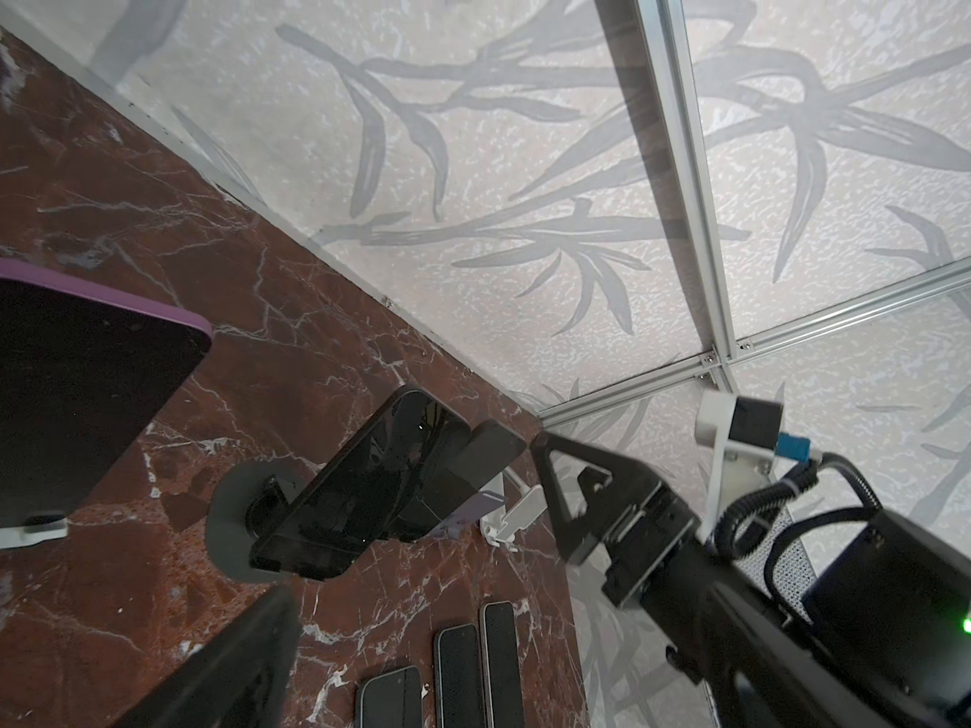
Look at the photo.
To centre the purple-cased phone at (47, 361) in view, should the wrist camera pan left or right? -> Left.
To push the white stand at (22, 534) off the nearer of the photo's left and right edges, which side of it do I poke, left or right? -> Right.
